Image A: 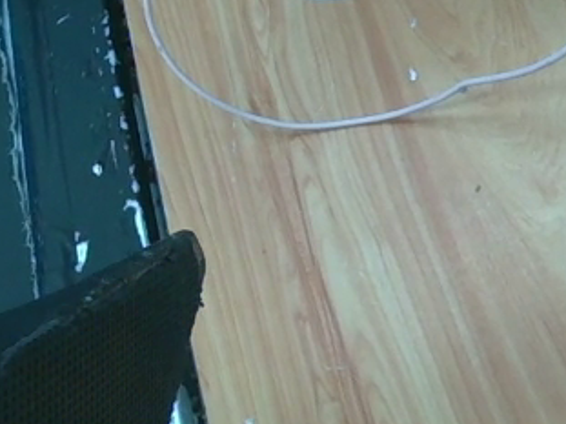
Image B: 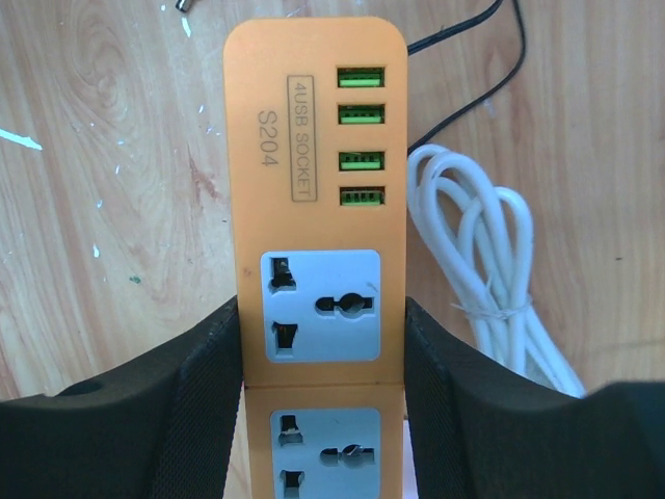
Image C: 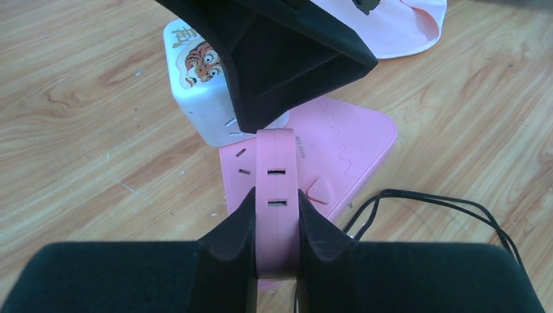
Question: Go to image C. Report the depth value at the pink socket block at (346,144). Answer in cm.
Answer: 17.2 cm, roughly.

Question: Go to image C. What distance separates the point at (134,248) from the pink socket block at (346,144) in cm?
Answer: 15.0 cm or so.

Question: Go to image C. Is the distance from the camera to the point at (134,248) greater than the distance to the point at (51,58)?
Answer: no

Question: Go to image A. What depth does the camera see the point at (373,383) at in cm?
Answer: Its depth is about 31.7 cm.

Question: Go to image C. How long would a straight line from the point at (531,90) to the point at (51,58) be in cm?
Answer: That's roughly 44.2 cm.

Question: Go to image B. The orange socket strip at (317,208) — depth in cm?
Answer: Maybe 11.9 cm.

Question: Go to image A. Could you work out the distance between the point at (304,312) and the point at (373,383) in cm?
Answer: 4.5 cm or so.

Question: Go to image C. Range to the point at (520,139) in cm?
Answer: About 24.6 cm from the camera.

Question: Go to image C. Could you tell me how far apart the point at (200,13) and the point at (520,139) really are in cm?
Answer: Around 28.9 cm, point to point.

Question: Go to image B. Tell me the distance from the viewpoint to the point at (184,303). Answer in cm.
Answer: The camera is 24.8 cm from the point at (184,303).

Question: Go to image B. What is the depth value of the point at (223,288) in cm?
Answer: Roughly 24.5 cm.

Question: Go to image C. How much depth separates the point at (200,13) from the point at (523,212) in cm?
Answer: 14.1 cm.

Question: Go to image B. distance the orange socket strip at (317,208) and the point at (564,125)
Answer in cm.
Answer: My estimate is 16.4 cm.

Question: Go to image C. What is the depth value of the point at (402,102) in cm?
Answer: Approximately 25.1 cm.

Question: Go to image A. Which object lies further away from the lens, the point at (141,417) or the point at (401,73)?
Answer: The point at (401,73) is farther.

